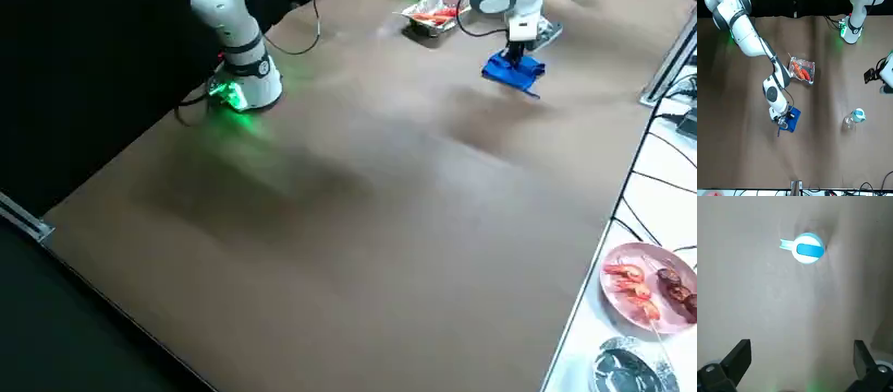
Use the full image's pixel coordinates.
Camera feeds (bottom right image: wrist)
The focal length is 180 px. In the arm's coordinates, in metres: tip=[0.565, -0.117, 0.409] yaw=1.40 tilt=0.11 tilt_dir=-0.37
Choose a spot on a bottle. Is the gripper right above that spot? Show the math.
Bottle: at (807, 250)
Where the gripper would land: (815, 270)
Offset right in the picture ≈ -0.009 m
Offset up in the picture ≈ 0.070 m
Picture right, in the arm's axes = (cos(yaw), sin(yaw)) = (cos(1.40), sin(1.40)) = (0.170, 0.985)
Picture up, in the arm's axes = (-sin(yaw), cos(yaw)) = (-0.985, 0.170)
Move = offset right · picture right + offset up · picture up = -0.009 · (0.170, 0.985) + 0.070 · (-0.985, 0.170) = (-0.070, 0.003) m
Goal = tip + move = (0.565, -0.117) + (-0.070, 0.003) = (0.495, -0.114) m
Distance to move = √((-0.070)² + 0.003²) = 0.070 m
Lined up (within 0.02 m)? 0.070 ≥ 0.02, so no
